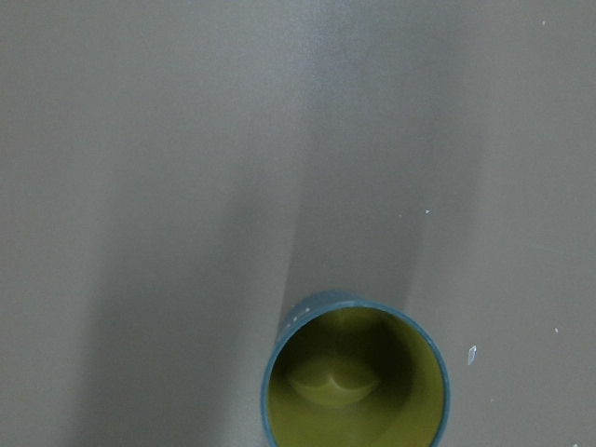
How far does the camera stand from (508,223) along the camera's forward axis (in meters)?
0.30

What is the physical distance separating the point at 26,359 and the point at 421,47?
13.33 inches

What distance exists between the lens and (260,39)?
0.30 metres

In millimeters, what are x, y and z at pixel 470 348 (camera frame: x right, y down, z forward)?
(116, 85, 290)

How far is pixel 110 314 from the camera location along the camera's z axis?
282 millimetres

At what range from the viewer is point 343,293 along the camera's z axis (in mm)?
283

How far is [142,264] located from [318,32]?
20.0 centimetres

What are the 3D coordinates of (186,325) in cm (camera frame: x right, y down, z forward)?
(-7.4, 6.8, 28.3)

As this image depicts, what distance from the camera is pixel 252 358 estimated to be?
0.931 feet

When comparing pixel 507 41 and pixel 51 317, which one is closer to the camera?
pixel 51 317

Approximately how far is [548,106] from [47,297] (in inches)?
14.43

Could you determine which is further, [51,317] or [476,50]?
[476,50]

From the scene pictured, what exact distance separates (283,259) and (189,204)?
0.240ft

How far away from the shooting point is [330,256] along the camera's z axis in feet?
0.95

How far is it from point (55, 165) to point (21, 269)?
0.07 meters

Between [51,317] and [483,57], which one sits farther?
[483,57]

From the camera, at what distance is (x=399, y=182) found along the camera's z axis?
11.66 inches

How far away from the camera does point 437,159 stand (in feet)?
0.98

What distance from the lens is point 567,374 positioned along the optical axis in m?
0.29

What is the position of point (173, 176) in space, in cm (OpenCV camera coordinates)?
(-8.4, -3.1, 29.0)

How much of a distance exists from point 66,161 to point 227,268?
12.9 centimetres
